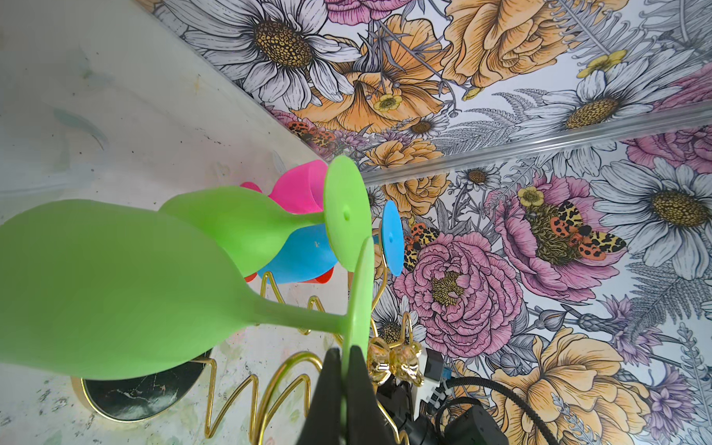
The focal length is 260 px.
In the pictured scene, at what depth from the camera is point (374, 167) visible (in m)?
0.92

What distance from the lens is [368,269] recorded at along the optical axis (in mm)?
115

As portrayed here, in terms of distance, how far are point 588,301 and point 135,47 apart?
3.370 feet

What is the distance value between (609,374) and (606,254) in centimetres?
25.8

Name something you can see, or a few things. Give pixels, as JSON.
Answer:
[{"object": "green wine glass", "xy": [100, 288]}]

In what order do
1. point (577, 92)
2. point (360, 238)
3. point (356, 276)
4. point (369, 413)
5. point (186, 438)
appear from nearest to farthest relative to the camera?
point (369, 413) → point (356, 276) → point (360, 238) → point (186, 438) → point (577, 92)

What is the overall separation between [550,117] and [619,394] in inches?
24.56

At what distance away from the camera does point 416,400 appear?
1.337ft

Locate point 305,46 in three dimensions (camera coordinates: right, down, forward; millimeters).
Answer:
(-89, -290, 451)

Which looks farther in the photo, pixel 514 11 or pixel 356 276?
pixel 514 11

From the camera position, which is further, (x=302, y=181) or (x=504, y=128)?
(x=504, y=128)

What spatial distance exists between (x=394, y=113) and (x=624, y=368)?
2.507ft

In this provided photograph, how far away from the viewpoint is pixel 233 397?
1.393 feet

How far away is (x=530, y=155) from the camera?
0.80 m

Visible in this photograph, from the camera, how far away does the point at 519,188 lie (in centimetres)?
79.2

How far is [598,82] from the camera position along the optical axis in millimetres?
577

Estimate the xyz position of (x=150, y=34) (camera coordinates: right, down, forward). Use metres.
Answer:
(-0.297, -0.254, 0.359)

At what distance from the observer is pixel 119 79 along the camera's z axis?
0.32 meters
